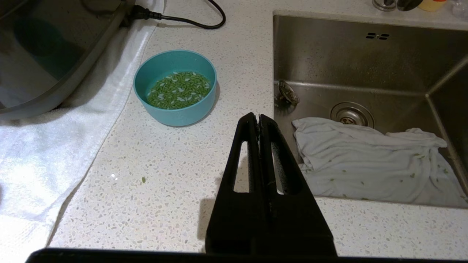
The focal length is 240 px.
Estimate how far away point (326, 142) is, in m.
0.570
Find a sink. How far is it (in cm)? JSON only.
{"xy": [365, 66], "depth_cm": 59.0}
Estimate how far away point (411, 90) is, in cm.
64.6
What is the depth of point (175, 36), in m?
0.437
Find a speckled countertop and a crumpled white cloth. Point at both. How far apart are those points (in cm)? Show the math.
Speckled countertop: pixel (165, 189), depth ≈ 30.3 cm
Crumpled white cloth: pixel (369, 160), depth ≈ 55.7 cm
Difference across the image ≈ 41.1 cm
Depth difference = 55.7 - 30.3 = 25.4 cm
Straight-line distance = √(difference across the image² + depth difference²) = √(41.1² + 25.4²) = 48.3 cm
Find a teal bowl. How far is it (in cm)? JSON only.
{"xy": [176, 88], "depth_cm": 36.1}
